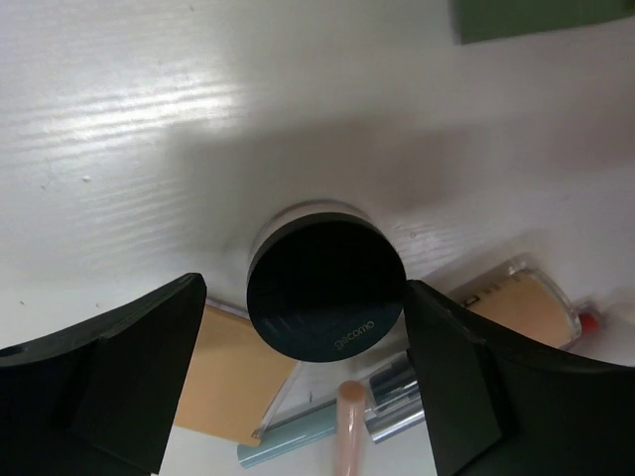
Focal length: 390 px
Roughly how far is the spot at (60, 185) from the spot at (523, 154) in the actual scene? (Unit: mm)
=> The distance is about 187 millimetres.
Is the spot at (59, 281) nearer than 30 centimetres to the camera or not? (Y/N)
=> Y
